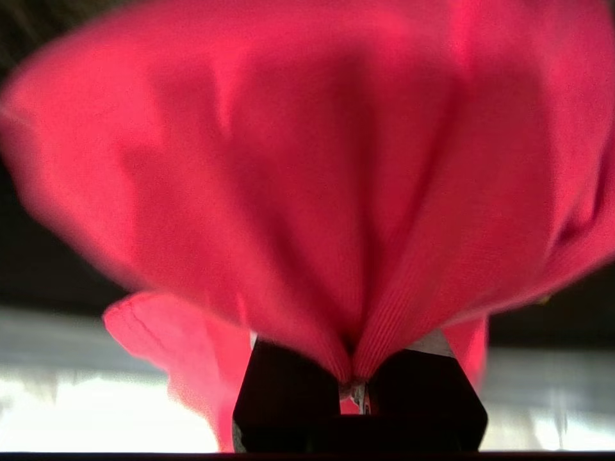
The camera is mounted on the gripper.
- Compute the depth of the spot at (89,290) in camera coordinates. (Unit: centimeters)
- Its depth is about 19.7 centimeters.
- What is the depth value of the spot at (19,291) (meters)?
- 0.179 meters from the camera.
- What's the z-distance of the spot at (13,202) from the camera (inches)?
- About 7.3 inches from the camera.
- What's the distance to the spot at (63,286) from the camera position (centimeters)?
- About 19.1 centimeters from the camera.
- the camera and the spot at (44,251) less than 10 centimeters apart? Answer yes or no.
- No.
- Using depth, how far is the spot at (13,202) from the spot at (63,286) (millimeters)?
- 44 millimeters or so.
